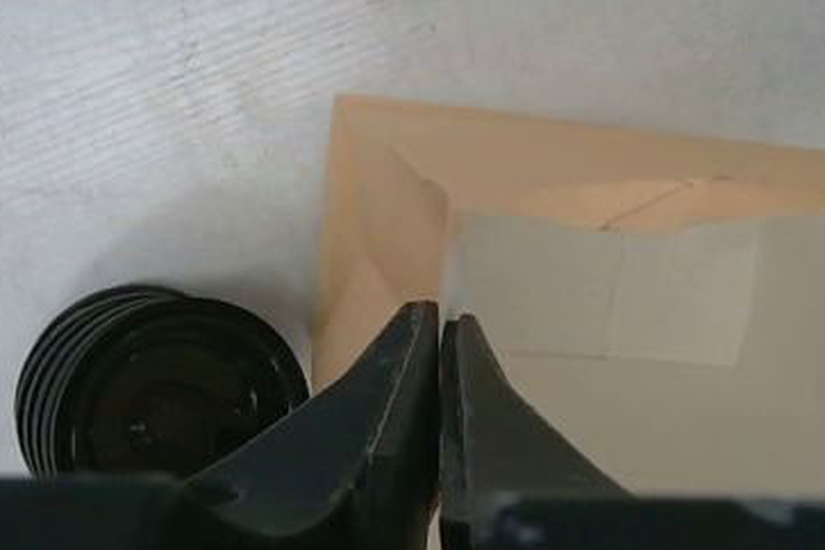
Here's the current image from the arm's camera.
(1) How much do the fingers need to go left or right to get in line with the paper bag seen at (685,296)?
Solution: right by 4.1 in
